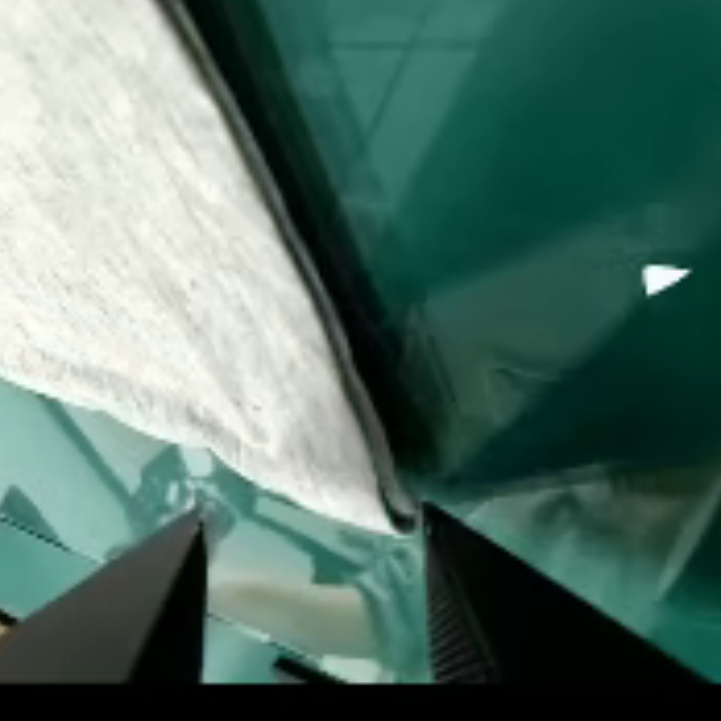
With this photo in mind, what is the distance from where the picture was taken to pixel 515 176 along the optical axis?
0.13m

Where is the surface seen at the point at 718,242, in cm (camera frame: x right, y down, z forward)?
(4.3, -1.4, 12.0)

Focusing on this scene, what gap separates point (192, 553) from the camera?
0.14 m

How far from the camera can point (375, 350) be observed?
16.5cm

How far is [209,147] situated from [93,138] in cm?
2.5

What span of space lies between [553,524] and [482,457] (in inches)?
0.75

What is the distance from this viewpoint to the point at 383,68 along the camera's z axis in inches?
4.85

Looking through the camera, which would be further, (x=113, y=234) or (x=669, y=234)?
(x=113, y=234)

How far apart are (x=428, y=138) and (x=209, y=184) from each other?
0.04m

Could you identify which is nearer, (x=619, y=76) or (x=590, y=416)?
(x=619, y=76)

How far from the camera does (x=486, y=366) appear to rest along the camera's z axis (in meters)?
0.16

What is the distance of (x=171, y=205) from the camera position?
0.16 meters

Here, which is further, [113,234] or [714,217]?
[113,234]

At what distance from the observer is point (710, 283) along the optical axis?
4.93 inches

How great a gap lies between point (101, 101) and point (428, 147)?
0.179 feet

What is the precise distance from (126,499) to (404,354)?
166mm

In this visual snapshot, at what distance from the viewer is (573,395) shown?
15.1 cm

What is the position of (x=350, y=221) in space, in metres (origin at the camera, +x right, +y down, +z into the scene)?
(-0.002, -0.021, 0.145)

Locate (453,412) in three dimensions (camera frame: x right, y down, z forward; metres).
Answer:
(0.016, 0.009, 0.168)

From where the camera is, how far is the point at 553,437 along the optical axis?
0.16 metres

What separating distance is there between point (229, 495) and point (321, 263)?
4.60 inches
